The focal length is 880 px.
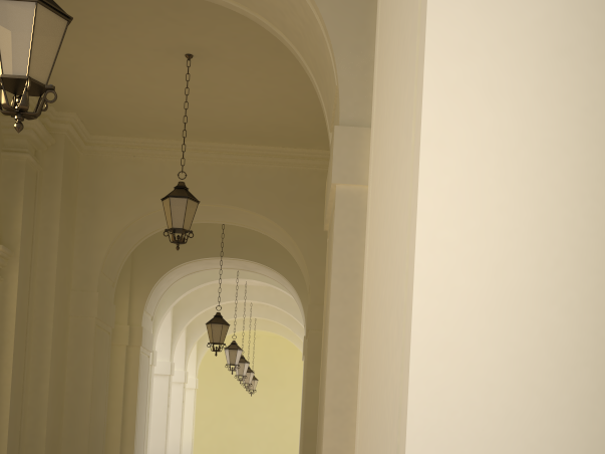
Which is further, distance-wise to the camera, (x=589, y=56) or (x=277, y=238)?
(x=277, y=238)

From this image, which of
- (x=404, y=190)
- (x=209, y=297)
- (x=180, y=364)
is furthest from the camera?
(x=180, y=364)

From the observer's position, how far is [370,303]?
9.51 feet

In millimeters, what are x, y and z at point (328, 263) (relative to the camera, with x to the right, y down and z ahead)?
(212, 298, 7221)

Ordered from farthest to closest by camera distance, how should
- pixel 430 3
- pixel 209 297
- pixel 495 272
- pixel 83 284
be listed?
1. pixel 209 297
2. pixel 83 284
3. pixel 430 3
4. pixel 495 272

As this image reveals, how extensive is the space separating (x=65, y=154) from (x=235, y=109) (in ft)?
9.53

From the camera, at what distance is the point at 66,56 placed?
1240cm

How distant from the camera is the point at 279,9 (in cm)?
780

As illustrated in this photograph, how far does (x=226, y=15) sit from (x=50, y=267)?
528 centimetres

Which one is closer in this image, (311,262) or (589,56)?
(589,56)

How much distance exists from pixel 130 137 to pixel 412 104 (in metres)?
13.6

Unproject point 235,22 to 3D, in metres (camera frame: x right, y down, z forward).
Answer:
(-0.79, -2.36, 11.15)

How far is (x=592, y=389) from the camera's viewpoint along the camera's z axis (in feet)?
5.95

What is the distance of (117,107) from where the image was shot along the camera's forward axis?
46.2 ft

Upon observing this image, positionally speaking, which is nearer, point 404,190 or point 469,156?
point 469,156

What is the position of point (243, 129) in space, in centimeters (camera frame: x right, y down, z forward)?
(-94, -151, 1463)

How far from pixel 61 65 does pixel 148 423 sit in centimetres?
1354

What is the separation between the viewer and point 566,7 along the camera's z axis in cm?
201

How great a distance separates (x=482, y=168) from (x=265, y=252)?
17886 mm

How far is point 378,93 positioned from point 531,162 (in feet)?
4.27

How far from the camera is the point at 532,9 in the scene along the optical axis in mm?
2006

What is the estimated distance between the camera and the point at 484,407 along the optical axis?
1803mm

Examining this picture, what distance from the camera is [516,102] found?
1.96 metres
